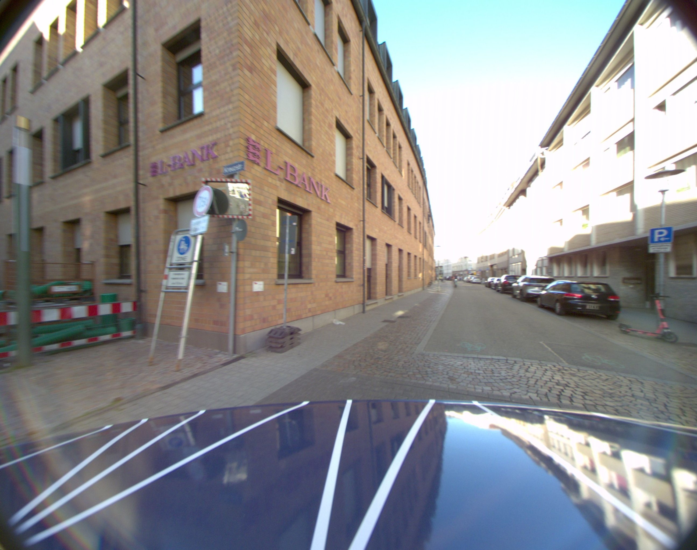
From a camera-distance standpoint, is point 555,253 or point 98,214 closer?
point 98,214

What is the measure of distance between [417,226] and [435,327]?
17.3 metres

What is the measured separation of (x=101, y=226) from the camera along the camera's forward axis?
7.24m

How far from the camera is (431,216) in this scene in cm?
4471

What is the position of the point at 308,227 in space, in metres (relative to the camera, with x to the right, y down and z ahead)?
(-1.22, -1.47, 7.22)

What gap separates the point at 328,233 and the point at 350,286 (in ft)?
8.30

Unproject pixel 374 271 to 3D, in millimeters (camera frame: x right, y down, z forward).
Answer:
(1261, -334, 12707)

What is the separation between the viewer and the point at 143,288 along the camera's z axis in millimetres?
6276

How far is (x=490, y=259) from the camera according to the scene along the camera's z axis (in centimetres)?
5257

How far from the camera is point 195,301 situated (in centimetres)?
497

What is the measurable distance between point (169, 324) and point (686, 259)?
16542 millimetres

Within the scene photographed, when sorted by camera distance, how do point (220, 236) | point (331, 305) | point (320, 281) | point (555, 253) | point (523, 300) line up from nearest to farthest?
point (220, 236) < point (320, 281) < point (331, 305) < point (523, 300) < point (555, 253)

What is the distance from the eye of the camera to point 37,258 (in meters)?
9.95

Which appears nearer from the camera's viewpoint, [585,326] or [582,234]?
[585,326]

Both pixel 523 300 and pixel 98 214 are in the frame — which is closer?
pixel 98 214

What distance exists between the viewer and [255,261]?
17.4 ft

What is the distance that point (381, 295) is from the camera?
43.6ft

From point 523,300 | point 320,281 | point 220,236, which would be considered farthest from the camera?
point 523,300

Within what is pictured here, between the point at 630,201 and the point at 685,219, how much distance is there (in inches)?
167

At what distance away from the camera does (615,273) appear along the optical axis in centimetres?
1249

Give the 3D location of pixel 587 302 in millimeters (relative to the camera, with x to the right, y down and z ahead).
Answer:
(8836, 935, 9100)

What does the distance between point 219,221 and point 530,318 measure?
10.6m

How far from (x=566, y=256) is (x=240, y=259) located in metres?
21.7
